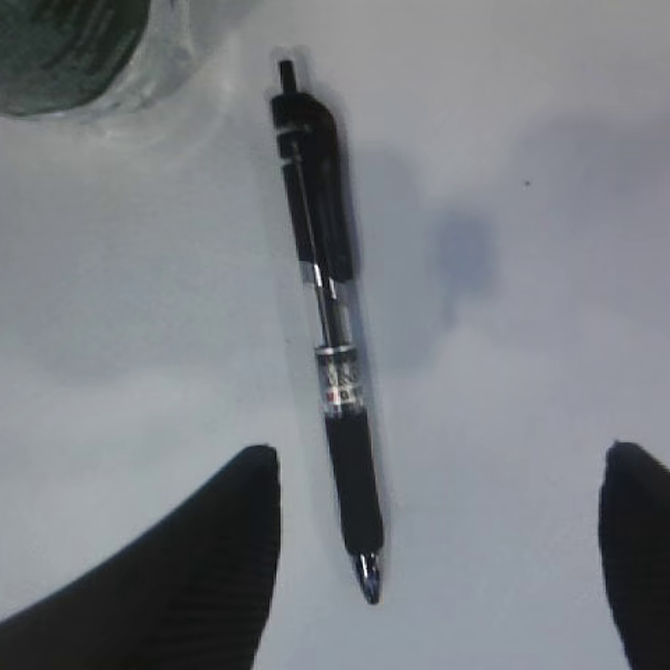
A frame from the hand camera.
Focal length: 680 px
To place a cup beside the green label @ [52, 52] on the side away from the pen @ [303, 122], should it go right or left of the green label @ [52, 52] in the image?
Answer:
left
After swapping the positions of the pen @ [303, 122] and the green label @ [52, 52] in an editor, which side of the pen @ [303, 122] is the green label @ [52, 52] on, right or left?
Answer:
right
